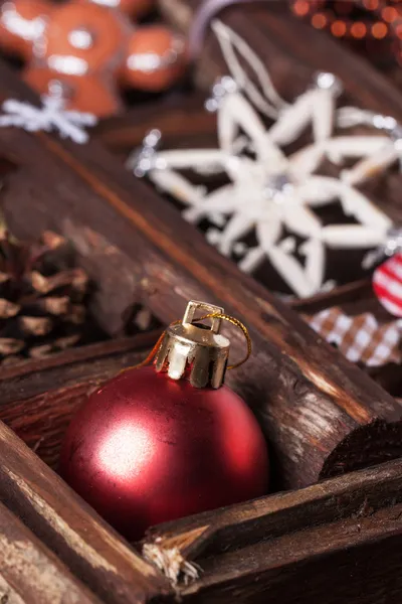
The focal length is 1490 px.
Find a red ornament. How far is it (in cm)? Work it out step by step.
Position in the image: (167, 438)
Edge pixels: (84, 498), (231, 392)
Size in pixels = sqrt((231 - 84)^2 + (498 - 392)^2) = 181 px
Actual size: about 3.5 cm
Distance from the camera = focal length * actual size / size in pixels = 1490 * 3.5 / 181 = 28.8 cm
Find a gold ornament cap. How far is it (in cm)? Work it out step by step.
Position in the image: (195, 348)
Edge pixels: (190, 383), (202, 302)
Size in pixels = sqrt((202 - 190)^2 + (383 - 302)^2) = 82 px
Actual size: about 1.6 cm
Distance from the camera = focal length * actual size / size in pixels = 1490 * 1.6 / 82 = 29.1 cm
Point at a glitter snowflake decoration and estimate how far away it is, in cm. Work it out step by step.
Position in the image: (276, 172)
Edge pixels: (152, 132), (385, 239)
Size in pixels = sqrt((385 - 152)^2 + (239 - 132)^2) = 256 px
Actual size: about 7.2 cm
Distance from the camera = focal length * actual size / size in pixels = 1490 * 7.2 / 256 = 41.9 cm
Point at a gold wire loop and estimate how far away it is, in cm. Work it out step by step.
Position in the image: (195, 321)
Edge pixels: (121, 371), (247, 330)
Size in pixels = sqrt((247 - 121)^2 + (371 - 330)^2) = 133 px
Actual size: about 2.6 cm
Distance from the camera = focal length * actual size / size in pixels = 1490 * 2.6 / 133 = 29.1 cm
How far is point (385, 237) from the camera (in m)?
0.40
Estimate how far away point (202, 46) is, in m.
0.47
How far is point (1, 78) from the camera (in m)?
0.43
